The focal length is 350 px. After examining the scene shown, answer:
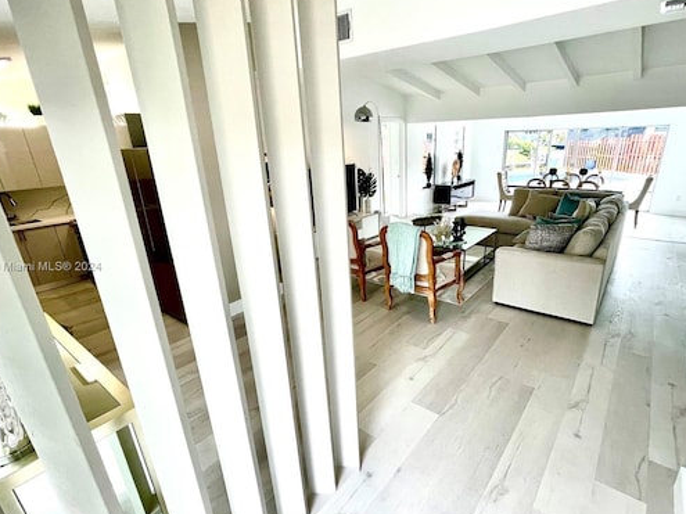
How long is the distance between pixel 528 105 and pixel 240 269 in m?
6.21

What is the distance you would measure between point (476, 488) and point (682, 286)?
12.1 feet

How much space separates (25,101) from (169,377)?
5205 millimetres

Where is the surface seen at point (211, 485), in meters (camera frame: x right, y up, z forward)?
(-0.64, -1.13, 1.73)

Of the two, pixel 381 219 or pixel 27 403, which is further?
pixel 381 219

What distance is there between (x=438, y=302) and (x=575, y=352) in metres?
1.27

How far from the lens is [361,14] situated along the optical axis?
8.46 feet

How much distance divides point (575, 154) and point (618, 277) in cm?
702

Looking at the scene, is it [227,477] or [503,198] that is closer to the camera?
[227,477]

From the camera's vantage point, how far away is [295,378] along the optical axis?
1.39 m

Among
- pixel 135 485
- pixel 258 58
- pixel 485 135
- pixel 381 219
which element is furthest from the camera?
pixel 485 135

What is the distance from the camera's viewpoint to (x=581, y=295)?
275 centimetres

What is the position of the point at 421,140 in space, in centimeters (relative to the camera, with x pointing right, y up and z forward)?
(185, 265, 790)

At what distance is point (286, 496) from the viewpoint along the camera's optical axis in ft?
4.65

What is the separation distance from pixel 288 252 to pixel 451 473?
4.46 feet

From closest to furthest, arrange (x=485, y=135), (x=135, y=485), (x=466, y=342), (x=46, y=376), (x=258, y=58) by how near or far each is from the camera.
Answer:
(x=46, y=376)
(x=258, y=58)
(x=135, y=485)
(x=466, y=342)
(x=485, y=135)

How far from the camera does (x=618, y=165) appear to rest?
8.65m

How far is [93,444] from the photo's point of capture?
0.83 metres

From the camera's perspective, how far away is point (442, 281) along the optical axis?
3191 millimetres

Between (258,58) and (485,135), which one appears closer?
(258,58)

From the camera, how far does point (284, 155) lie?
3.64 ft

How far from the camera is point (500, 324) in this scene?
2.93 m

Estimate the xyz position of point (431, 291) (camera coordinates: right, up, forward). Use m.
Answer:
(0.79, -0.31, 2.99)
